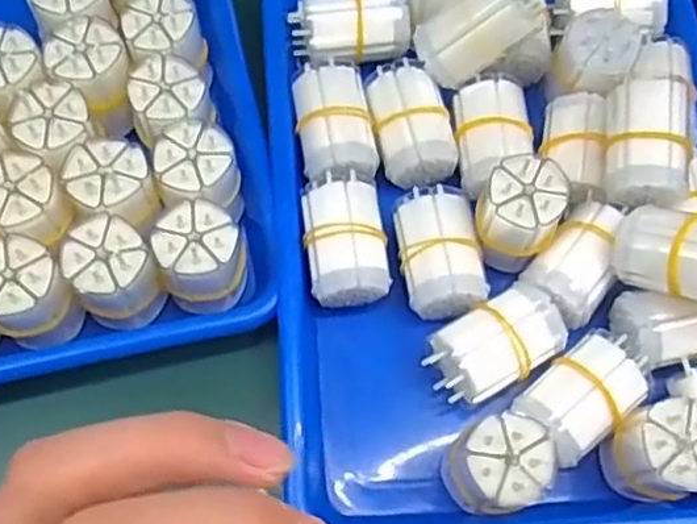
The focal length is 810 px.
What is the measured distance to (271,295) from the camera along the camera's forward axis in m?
0.396

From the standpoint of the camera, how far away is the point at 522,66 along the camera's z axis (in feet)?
1.485

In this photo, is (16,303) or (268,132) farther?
(268,132)

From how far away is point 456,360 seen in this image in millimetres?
369

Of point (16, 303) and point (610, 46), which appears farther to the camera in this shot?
point (610, 46)

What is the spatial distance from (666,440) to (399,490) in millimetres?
123

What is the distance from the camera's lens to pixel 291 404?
1.224 ft

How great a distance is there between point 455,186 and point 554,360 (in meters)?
0.108

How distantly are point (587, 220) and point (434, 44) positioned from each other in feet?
0.392

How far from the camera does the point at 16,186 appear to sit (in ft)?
1.227

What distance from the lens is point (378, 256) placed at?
0.398 m

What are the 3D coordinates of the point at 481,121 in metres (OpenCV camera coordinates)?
(0.070, -0.073, 0.423)

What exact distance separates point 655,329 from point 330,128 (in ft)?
0.613

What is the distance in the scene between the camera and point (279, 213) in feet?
1.345

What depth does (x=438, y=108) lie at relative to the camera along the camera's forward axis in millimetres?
426

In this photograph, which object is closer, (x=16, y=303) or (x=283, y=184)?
(x=16, y=303)

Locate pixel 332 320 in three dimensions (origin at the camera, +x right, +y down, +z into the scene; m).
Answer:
(-0.008, 0.030, 0.410)

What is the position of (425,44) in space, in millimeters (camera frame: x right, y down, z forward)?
(40, -113, 426)

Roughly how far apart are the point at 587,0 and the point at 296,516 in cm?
38.0

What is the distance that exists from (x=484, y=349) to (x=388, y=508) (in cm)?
8.8

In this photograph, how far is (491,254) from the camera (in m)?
0.420
